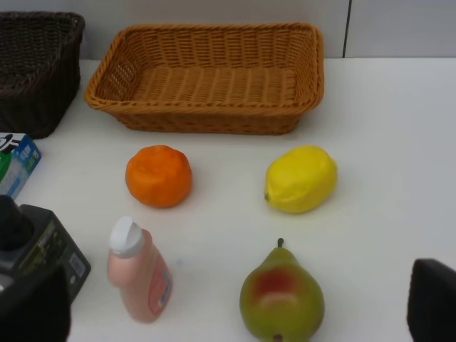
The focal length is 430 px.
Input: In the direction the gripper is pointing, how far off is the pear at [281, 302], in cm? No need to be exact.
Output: 18 cm from the fingertips.
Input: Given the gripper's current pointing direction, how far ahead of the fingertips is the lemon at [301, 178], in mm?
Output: The lemon at [301, 178]: 301 mm.
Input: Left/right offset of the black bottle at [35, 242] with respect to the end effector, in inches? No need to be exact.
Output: Approximately 6 in to the left.
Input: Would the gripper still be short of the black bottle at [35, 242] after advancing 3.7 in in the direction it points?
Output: yes
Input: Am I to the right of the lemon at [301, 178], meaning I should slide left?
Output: no
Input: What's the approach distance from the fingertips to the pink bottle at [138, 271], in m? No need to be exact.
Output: Around 0.20 m to go.
